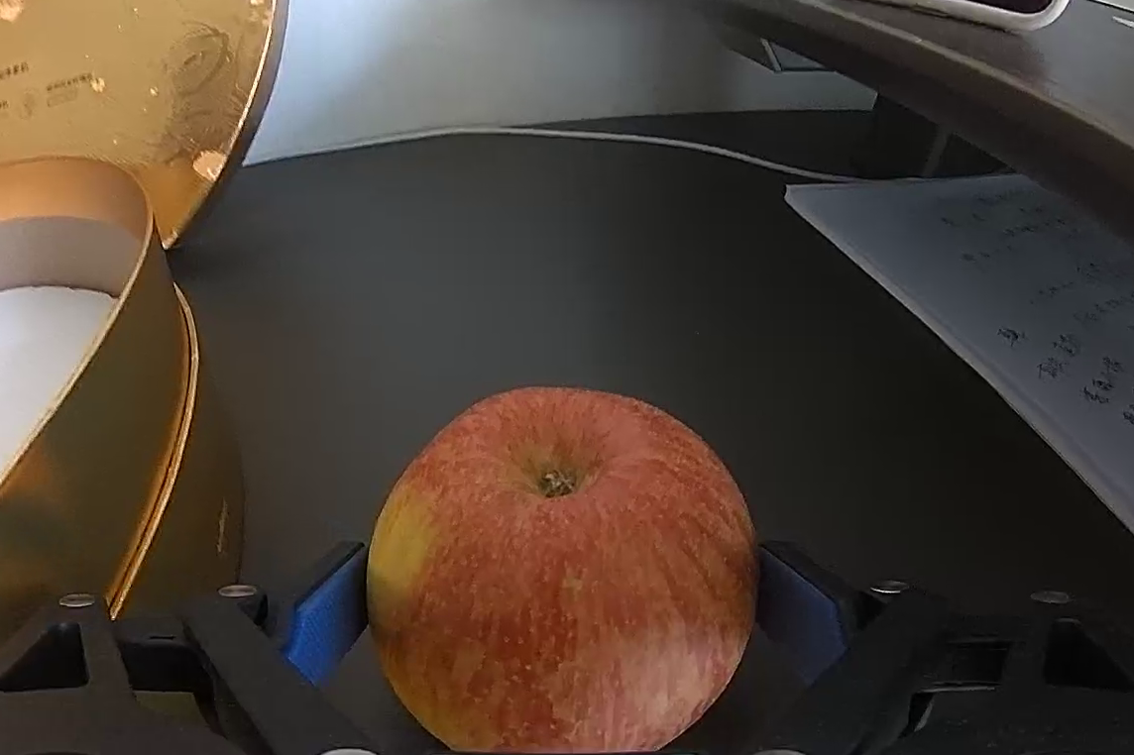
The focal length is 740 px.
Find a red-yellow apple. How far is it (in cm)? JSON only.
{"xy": [560, 563], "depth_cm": 10.1}
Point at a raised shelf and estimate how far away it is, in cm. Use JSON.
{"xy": [1056, 77], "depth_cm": 12.2}
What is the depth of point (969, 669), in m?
0.078
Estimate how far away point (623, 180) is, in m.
0.396
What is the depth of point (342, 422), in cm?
23.7
